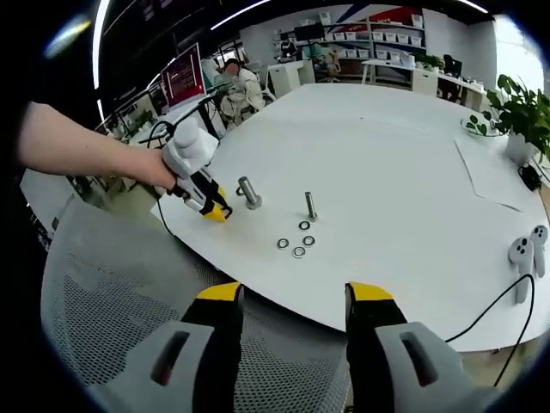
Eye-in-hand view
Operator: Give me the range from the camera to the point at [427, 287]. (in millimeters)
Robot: 181
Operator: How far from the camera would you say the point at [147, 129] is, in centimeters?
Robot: 216.7
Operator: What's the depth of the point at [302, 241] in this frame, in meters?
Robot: 0.287
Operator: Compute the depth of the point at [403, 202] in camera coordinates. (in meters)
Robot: 0.286
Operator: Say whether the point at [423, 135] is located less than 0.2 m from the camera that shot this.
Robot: no
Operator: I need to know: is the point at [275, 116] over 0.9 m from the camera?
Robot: no
